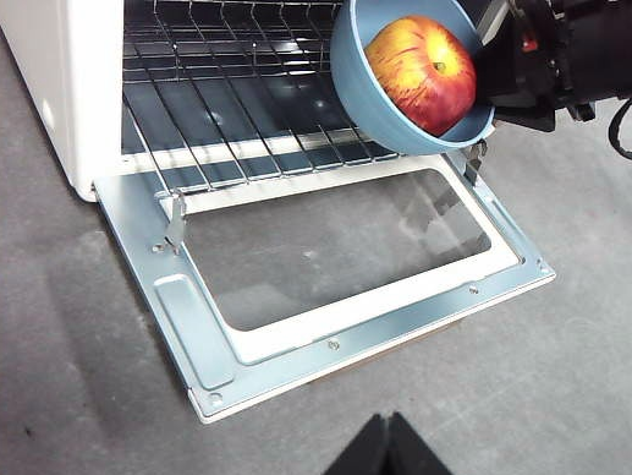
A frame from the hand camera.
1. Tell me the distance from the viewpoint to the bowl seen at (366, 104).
~35.5 cm
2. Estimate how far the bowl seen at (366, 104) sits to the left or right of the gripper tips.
left 1.5 cm
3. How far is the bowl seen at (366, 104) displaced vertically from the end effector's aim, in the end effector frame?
up 6.0 cm
